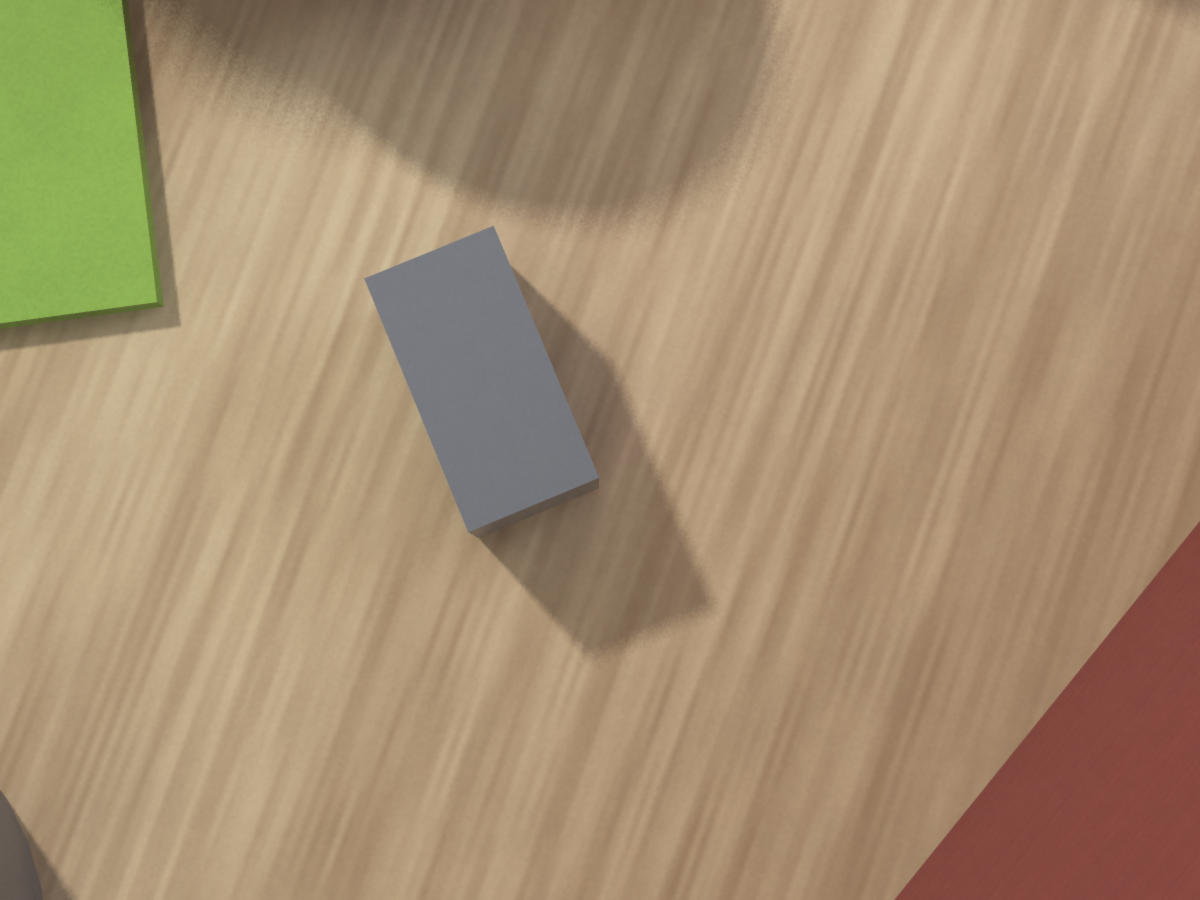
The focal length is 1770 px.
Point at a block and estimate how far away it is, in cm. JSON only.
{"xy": [483, 383], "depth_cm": 26.3}
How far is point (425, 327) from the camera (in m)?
0.264
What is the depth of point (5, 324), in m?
0.284
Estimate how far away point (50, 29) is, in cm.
28.7
